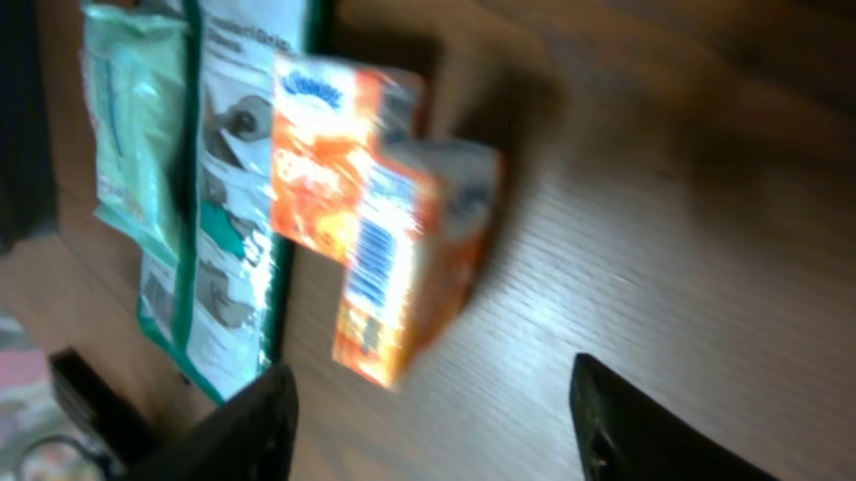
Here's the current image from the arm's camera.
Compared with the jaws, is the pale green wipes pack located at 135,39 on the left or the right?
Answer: Looks like left.
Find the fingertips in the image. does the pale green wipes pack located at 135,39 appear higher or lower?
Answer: The pale green wipes pack located at 135,39 is higher in the image.
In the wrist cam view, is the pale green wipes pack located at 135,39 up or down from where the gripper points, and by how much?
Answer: Roughly 7.3 centimetres up.
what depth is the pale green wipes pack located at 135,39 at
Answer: Around 20.4 centimetres.
